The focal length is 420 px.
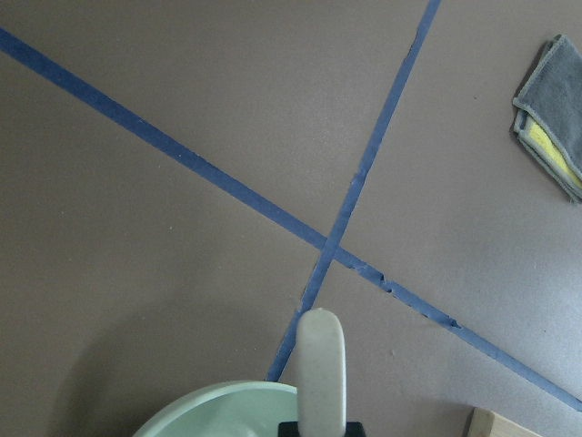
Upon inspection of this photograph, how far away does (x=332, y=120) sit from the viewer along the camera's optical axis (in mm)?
294

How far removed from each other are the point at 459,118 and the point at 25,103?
0.31m

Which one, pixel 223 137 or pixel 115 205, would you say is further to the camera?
pixel 223 137

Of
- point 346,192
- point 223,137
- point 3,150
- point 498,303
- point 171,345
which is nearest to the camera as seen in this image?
point 3,150

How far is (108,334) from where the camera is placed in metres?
0.22

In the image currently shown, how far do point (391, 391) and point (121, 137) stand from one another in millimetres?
243

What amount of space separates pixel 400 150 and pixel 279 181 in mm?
106

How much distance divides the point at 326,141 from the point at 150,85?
11.8 cm

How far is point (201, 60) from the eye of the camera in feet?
0.83

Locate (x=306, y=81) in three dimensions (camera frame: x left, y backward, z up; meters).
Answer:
(-0.010, -0.287, 0.094)

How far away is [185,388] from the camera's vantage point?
0.23 m

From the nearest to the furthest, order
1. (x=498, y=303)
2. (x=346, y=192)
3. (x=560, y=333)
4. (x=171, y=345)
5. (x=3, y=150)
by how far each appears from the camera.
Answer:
(x=3, y=150), (x=171, y=345), (x=346, y=192), (x=498, y=303), (x=560, y=333)

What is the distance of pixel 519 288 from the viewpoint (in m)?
0.37

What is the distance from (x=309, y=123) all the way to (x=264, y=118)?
3.4 centimetres

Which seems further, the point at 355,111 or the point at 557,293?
the point at 557,293

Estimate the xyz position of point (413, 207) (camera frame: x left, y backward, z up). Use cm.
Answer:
(-9.3, -32.2, 1.1)

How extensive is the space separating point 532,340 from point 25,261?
0.39 meters

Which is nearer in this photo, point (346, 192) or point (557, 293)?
point (346, 192)

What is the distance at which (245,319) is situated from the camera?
25.4 cm

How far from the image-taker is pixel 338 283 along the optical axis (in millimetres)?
286

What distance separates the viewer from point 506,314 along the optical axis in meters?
0.36

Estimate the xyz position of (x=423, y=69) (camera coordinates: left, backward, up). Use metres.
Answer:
(-0.105, -0.338, 0.121)

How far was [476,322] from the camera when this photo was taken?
0.34 metres
